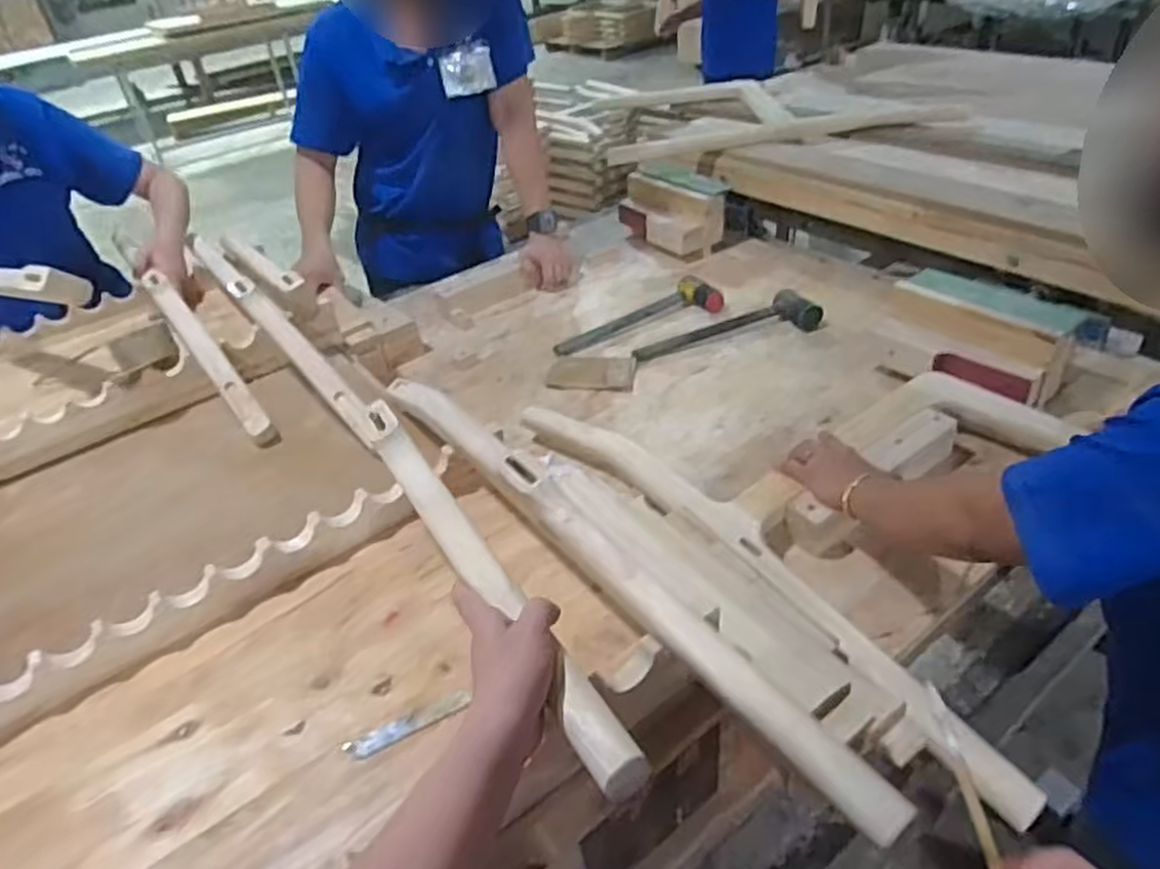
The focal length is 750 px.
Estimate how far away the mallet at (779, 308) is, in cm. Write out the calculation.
Edges: (633, 350), (823, 315)
True span ≈ 34.1 cm
Span in the image = sqrt((823 - 633)^2 + (350 - 315)^2) = 193 px
Depth = focal length * true span / span in the image = 750 * 34.1 / 193 = 132.5 cm
